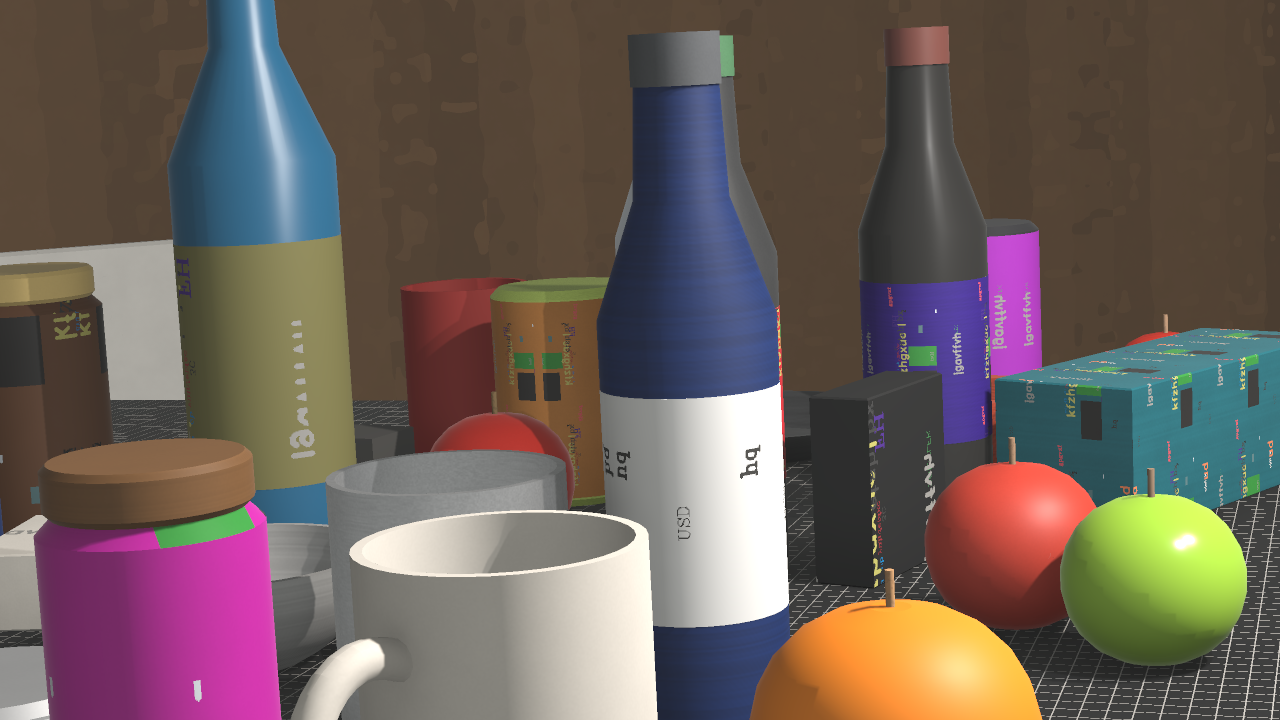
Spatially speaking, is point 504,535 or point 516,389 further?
point 516,389

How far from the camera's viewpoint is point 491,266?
407.9cm

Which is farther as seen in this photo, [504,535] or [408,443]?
[408,443]

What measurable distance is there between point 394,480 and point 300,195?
0.245 meters

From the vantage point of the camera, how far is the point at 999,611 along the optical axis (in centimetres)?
81.7

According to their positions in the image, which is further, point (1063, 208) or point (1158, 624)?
point (1063, 208)

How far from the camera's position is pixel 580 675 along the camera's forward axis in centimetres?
50.8

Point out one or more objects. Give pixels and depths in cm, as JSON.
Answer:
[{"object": "jar", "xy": [156, 584], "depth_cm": 58.6}, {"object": "box", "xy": [1154, 417], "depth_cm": 98.4}]

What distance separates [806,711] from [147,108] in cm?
340.0

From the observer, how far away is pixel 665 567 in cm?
71.0

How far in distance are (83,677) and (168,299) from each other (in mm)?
2512

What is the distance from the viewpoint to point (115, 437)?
4.591 ft

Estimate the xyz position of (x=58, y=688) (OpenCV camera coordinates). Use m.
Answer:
(-0.159, 0.090, 0.600)

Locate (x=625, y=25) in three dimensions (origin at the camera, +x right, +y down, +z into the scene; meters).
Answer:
(-0.027, -0.630, 4.130)

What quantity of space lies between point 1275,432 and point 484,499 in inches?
20.34

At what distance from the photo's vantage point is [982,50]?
14.538 ft

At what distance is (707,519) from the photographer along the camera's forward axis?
27.78 inches

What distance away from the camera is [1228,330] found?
1.140 metres
